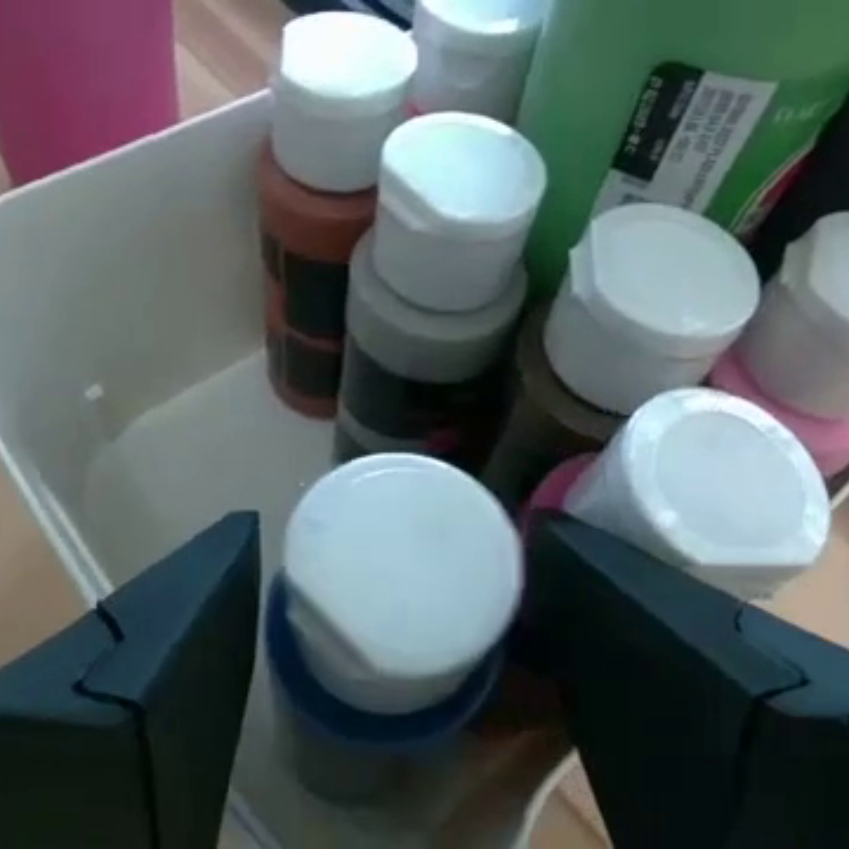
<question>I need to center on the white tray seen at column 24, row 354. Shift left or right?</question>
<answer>left</answer>
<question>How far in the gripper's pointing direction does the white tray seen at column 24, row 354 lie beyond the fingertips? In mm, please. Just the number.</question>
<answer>61</answer>
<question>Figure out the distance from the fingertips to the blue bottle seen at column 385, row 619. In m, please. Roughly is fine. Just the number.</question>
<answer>0.03</answer>
